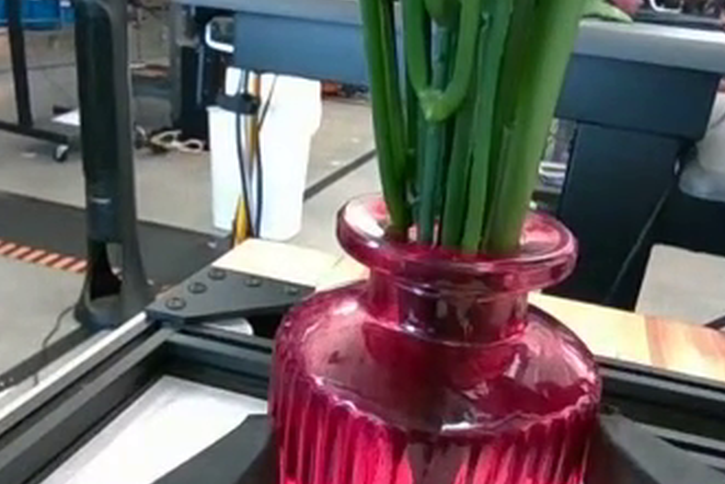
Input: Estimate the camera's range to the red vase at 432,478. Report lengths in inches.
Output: 3.8 inches
